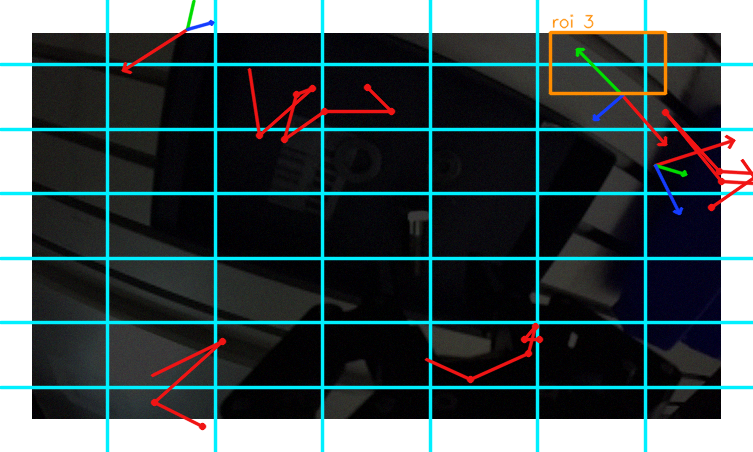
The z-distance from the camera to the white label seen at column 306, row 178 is 7.8 inches.
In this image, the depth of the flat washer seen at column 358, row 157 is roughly 7.6 inches.
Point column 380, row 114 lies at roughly 7.1 inches from the camera.
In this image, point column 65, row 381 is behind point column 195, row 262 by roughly 2.9 inches.
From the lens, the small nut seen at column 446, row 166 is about 7.7 inches away.
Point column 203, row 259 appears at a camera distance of 9.3 inches.
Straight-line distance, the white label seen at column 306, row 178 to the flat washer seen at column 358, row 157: 1.1 inches.
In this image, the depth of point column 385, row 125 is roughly 7.3 inches.
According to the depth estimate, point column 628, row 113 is 7.0 inches from the camera.
